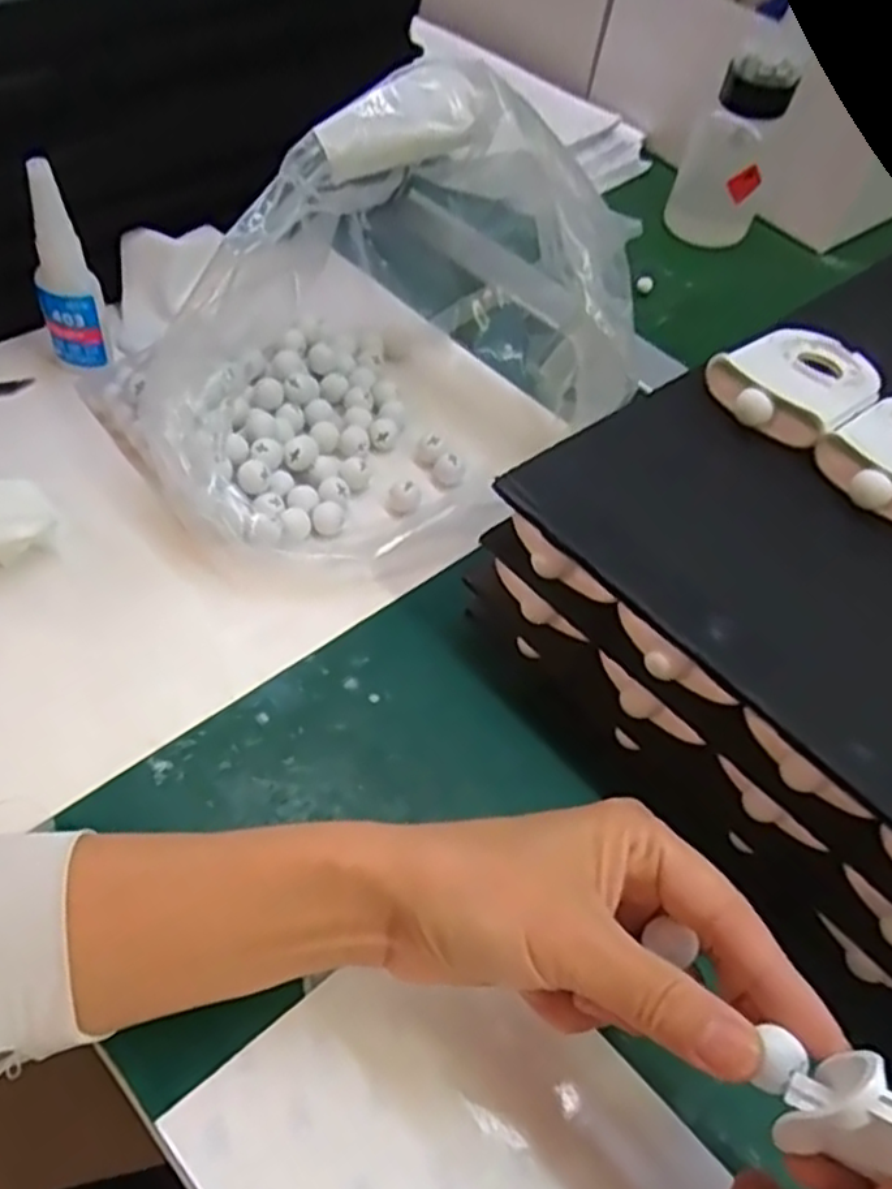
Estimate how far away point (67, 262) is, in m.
0.428
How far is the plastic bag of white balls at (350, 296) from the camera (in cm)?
41.1
